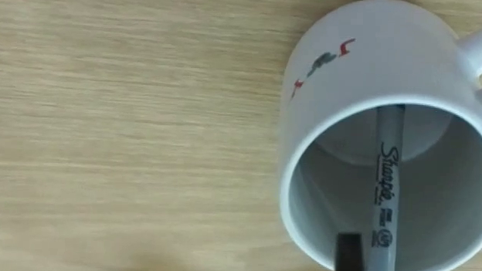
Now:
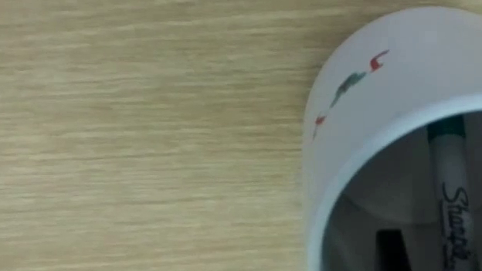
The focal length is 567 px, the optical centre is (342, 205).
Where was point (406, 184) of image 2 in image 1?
[359, 134]
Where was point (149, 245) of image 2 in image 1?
[145, 156]
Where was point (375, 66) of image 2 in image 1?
[344, 51]
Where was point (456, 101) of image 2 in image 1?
[397, 95]
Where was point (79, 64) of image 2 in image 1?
[105, 3]
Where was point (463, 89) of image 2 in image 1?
[398, 86]
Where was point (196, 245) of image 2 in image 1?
[184, 160]
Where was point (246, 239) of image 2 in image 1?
[225, 161]
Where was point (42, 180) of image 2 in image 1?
[62, 92]
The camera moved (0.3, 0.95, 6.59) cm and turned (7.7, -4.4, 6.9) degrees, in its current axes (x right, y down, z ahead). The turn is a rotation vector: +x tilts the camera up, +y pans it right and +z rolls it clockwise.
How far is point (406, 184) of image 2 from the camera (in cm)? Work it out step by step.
Same point in image 1: (359, 134)
Lens distortion: small
Corrected for the turn = (359, 134) rotated by (-7.7, 4.4, -6.9) degrees = (398, 206)
Shift in y = 206 - 184 = 22 px
Pixels from centre = 206 - 205 = 1 px
Depth = (focal length * move down - pixels from centre * move ahead) / shift = (567 * 0.95 - 1 * 6.59) / 22 = (538.65 - 6.59) / 22 = 532.06 / 22 = 24.2 cm
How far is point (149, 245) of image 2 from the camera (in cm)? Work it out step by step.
Same point in image 1: (145, 156)
Lens distortion: small
Corrected for the turn = (145, 156) rotated by (-7.7, 4.4, -6.9) degrees = (193, 253)
Shift in x = 193 - 149 = 44 px
Pixels from centre = 193 - 342 = -149 px
Depth = (focal length * move right - pixels from centre * move ahead) / shift = (567 * 0.3 - (-149) * 6.59) / 44 = (170.1 - (-981.91)) / 44 = 1152.01 / 44 = 26.2 cm
